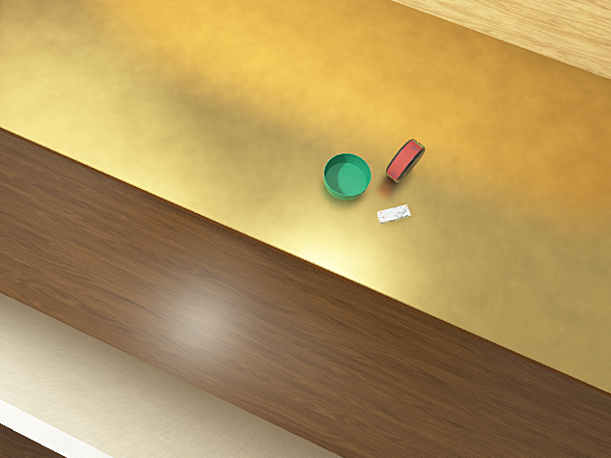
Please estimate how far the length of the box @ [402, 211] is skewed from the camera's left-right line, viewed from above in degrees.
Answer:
roughly 15°
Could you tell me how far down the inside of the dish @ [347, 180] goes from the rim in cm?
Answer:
roughly 2.9 cm
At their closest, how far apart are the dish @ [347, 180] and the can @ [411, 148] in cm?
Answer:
roughly 3.0 cm
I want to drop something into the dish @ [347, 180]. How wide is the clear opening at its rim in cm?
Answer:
roughly 9.1 cm
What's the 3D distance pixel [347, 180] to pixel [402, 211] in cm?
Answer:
roughly 12.6 cm
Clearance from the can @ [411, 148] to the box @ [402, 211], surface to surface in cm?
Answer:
roughly 4.7 cm
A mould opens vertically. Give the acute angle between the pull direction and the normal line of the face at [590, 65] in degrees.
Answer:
roughly 90°
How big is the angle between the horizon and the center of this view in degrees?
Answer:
roughly 70°
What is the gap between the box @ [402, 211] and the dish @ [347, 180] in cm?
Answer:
roughly 4.7 cm
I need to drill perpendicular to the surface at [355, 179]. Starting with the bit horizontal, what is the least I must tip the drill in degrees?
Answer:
roughly 90°
